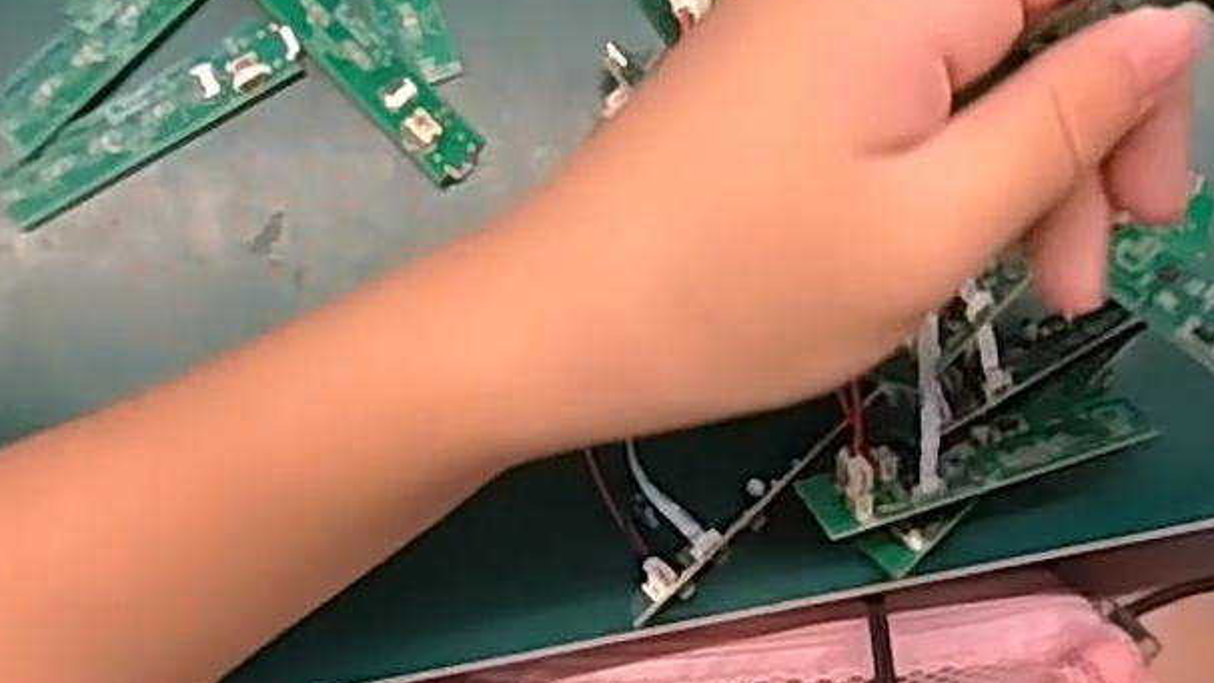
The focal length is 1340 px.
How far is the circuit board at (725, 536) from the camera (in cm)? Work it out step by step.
Edge pixels: (639, 601), (843, 437)
Actual size ≈ 6.5 cm
Size in pixels = √((843 - 639)² + (601 - 437)²) = 262 px
Distance from the camera = focal length × actual size / size in pixels = 1340 × 6.5 / 262 = 33.2 cm
